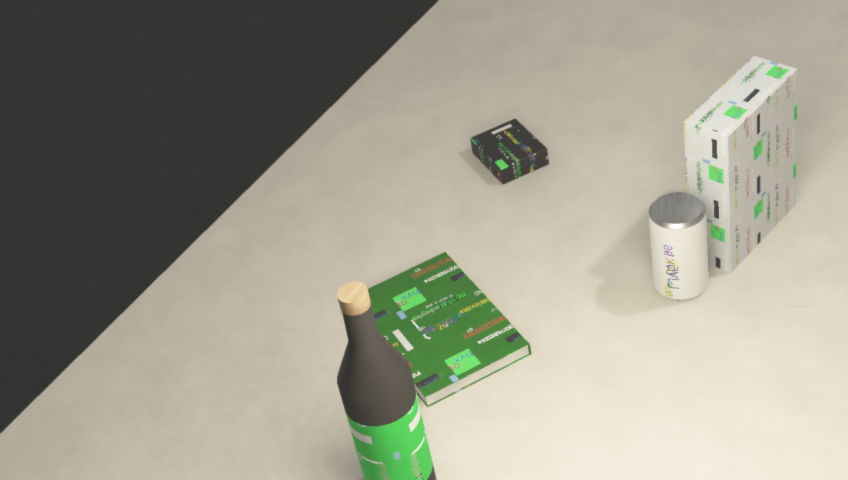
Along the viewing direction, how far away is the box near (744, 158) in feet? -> 5.4 ft
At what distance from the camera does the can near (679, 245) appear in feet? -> 5.4 ft
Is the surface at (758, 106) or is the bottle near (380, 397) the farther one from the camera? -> the surface at (758, 106)
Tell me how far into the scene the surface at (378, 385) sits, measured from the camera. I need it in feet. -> 4.6 ft
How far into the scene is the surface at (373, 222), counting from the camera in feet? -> 6.3 ft
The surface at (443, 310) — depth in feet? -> 5.7 ft
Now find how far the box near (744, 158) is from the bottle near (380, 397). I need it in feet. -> 1.8 ft
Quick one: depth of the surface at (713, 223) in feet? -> 5.6 ft
